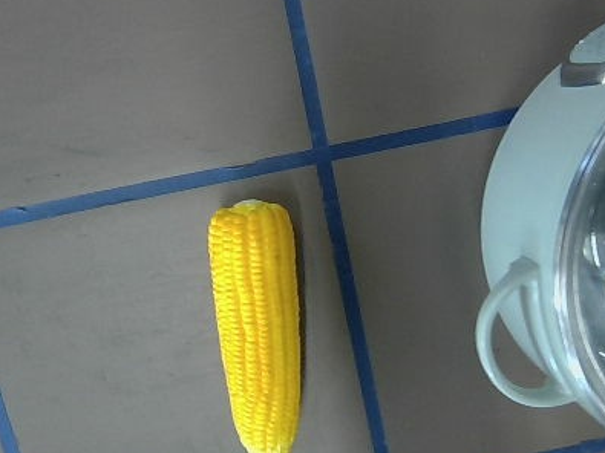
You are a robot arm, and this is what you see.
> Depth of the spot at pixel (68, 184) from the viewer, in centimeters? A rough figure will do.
44
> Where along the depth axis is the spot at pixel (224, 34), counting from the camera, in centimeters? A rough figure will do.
43
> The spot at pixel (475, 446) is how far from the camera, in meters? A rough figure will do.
0.49
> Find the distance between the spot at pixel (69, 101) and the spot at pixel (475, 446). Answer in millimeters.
349
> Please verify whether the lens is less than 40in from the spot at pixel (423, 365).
yes
